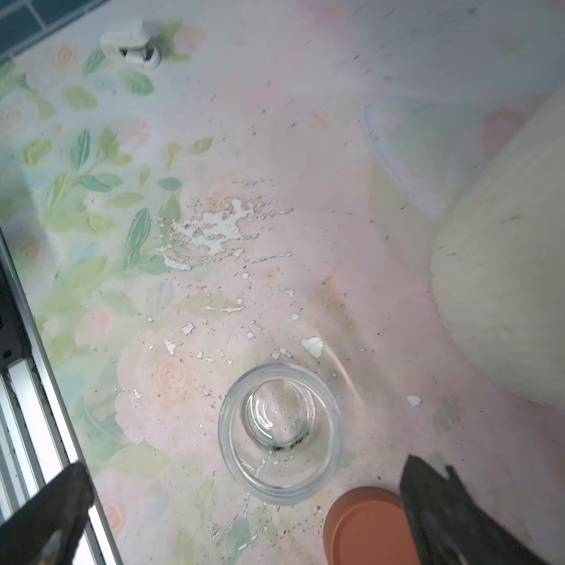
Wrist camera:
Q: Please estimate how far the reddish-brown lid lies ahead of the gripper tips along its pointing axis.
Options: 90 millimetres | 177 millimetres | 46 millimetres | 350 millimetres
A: 90 millimetres
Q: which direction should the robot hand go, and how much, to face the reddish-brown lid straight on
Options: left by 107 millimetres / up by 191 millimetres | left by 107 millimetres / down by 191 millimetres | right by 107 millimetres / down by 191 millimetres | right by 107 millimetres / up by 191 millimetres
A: right by 107 millimetres / down by 191 millimetres
